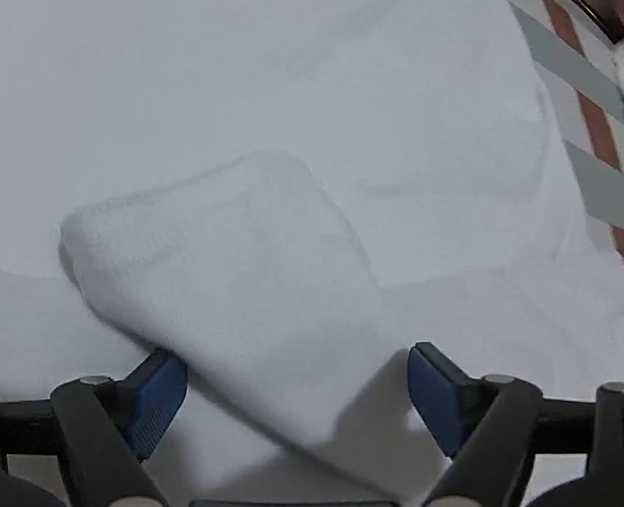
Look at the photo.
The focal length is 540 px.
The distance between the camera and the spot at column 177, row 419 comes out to 16.0 centimetres.
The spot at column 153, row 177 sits 18.2 centimetres from the camera.
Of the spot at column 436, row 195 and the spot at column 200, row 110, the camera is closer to the spot at column 200, row 110.
